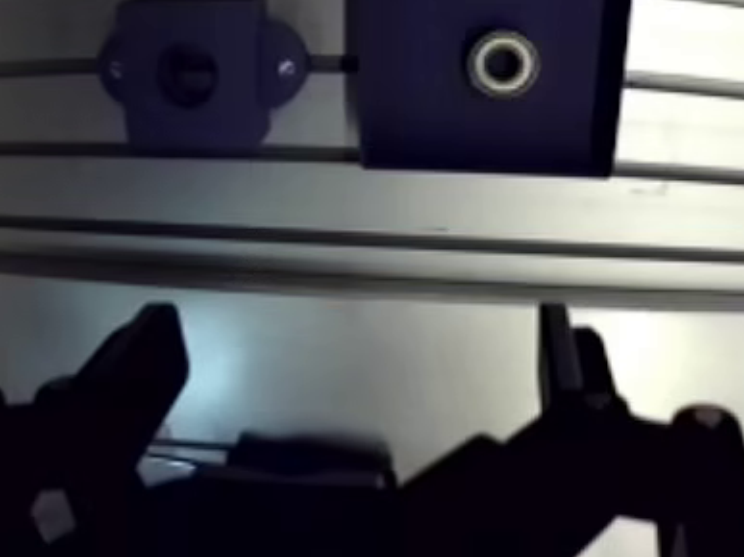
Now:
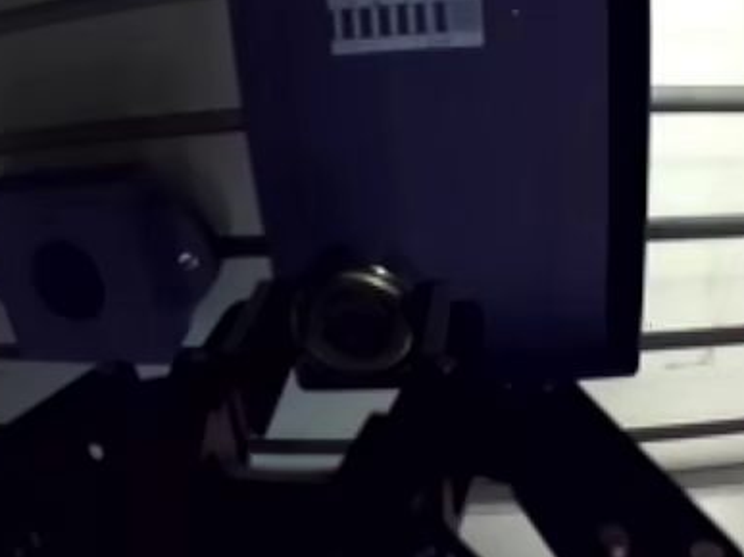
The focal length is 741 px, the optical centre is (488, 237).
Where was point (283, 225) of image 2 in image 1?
[364, 45]
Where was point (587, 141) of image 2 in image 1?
[587, 6]
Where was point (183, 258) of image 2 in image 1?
[284, 65]
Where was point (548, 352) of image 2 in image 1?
[545, 163]
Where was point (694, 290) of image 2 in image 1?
[656, 132]
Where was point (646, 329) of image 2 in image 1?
[619, 156]
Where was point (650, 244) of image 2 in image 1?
[626, 90]
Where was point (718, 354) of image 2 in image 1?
[670, 187]
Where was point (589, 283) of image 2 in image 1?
[579, 112]
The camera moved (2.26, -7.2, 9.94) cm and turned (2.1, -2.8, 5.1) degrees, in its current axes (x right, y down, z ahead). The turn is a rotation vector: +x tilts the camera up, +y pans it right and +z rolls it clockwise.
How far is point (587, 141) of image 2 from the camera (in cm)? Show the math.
In image 1: (587, 6)
Lens distortion: too large to triangulate
Depth ≈ 24.9 cm
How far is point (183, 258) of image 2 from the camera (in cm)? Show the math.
In image 1: (284, 65)
Lens distortion: too large to triangulate
Depth ≈ 26.3 cm
